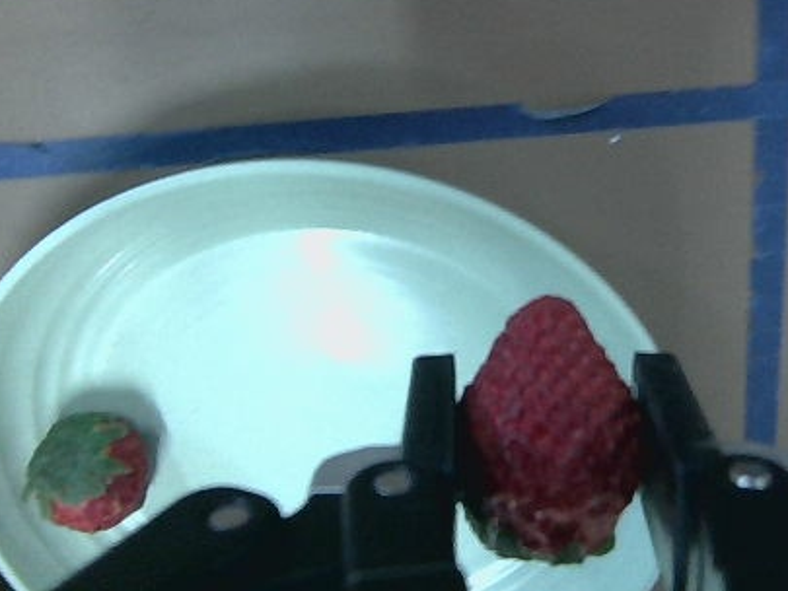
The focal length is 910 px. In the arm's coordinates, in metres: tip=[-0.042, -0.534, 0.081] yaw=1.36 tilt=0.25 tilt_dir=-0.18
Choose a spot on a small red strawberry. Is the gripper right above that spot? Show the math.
Small red strawberry: pixel (88, 471)
Spot straight below the gripper: (547, 406)
Gap right in the picture ≈ -0.119 m
Gap up in the picture ≈ -0.069 m
Picture right, in the arm's axes = (cos(yaw), sin(yaw)) = (cos(1.36), sin(1.36)) = (0.209, 0.978)
Picture up, in the arm's axes = (-sin(yaw), cos(yaw)) = (-0.978, 0.209)
Move = gap right × picture right + gap up × picture up = -0.119 × (0.209, 0.978) + (-0.069) × (-0.978, 0.209) = (0.043, -0.131) m
Goal = tip + move = (-0.042, -0.534) + (0.043, -0.131) = (0.001, -0.665) m
Length of the move = √(0.043² + (-0.131)²) = 0.138 m
Lined up (within 0.02 m)? 0.138 ≥ 0.02, so no
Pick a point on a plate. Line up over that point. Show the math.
Plate: pixel (244, 306)
Spot straight below the gripper: (547, 406)
Gap right in the picture ≈ -0.076 m
Gap up in the picture ≈ -0.030 m, after correcting for the viewing angle (in raw pixels, the point is above the landing spot)
Picture right, in the arm's axes = (cos(yaw), sin(yaw)) = (cos(1.36), sin(1.36)) = (0.209, 0.978)
Picture up, in the arm's axes = (-sin(yaw), cos(yaw)) = (-0.978, 0.209)
Move = gap right × picture right + gap up × picture up = -0.076 × (0.209, 0.978) + (-0.030) × (-0.978, 0.209) = (0.013, -0.081) m
Goal = tip + move = (-0.042, -0.534) + (0.013, -0.081) = (-0.029, -0.615) m
Length of the move = √(0.013² + (-0.081)²) = 0.082 m
Already lined up (within 0.02 m)? 0.082 ≥ 0.02, so no
